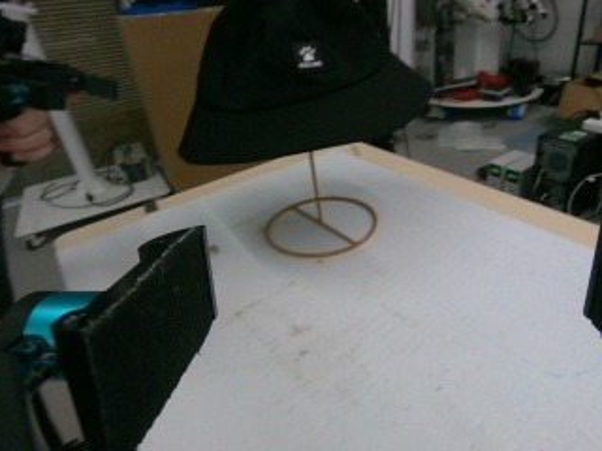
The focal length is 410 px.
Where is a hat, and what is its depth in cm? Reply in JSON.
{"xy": [307, 89], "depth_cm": 41.5}
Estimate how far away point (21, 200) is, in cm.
240.6
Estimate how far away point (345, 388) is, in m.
0.348
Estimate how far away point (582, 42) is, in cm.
298.7
